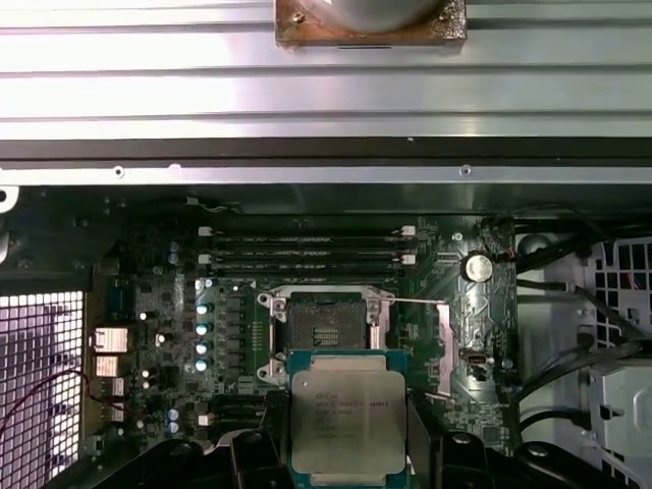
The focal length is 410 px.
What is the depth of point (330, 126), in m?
0.331
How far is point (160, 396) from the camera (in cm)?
30.1
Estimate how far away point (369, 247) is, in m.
0.303
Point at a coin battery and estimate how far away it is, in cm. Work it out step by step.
Position in the image: (476, 266)
Edge pixels: (459, 266), (492, 266)
Size in the image = 492 - 459 = 33 px
True size ≈ 2.4 cm
Distance = focal length * true size / size in the image = 410 * 2.4 / 33 = 29.8 cm
